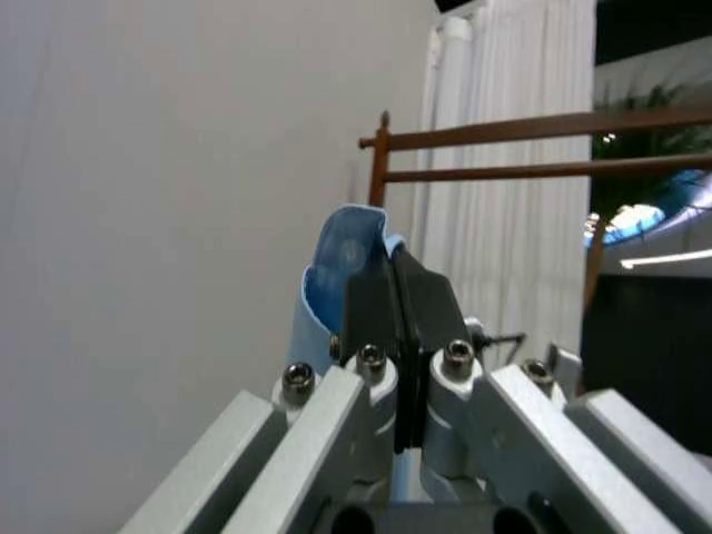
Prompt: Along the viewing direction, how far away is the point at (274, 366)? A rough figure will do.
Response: 96 cm.

